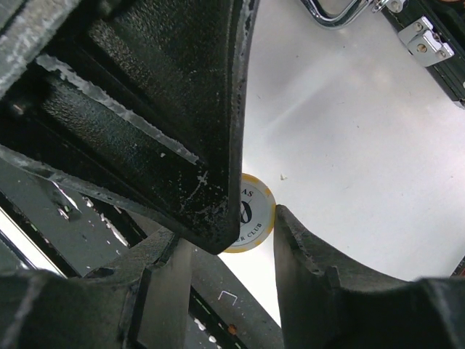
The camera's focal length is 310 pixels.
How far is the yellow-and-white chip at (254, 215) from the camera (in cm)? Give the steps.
Real size ≈ 3.5 cm
Opposite edges: (246, 251), (262, 182)
Size in pixels = √((262 - 246)² + (251 - 182)²) = 71 px
Distance from the camera = focal length × real size / size in pixels = 310 × 3.5 / 71 = 15.3 cm
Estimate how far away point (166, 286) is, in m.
0.074
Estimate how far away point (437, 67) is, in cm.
19.1
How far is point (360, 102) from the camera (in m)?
0.212
